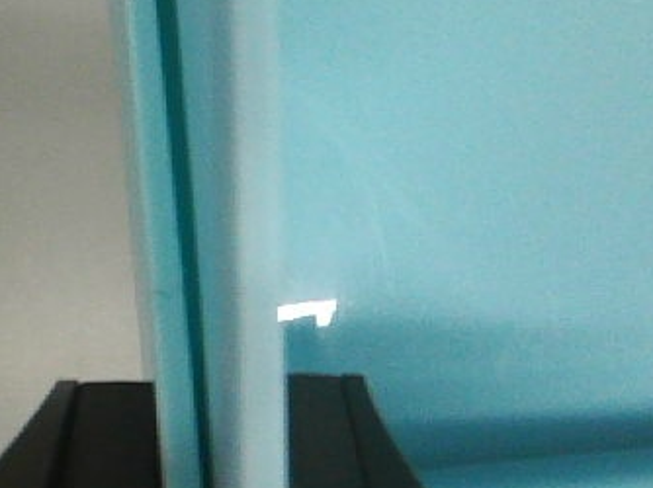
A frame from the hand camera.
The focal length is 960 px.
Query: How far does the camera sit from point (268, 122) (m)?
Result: 0.070 m
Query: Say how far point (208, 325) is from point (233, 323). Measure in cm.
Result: 0.8 cm
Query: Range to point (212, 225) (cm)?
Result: 8.1 cm
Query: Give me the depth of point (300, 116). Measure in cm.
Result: 18.7 cm
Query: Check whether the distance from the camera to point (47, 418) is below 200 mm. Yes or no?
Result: yes
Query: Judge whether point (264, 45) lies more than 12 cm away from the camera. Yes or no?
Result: no
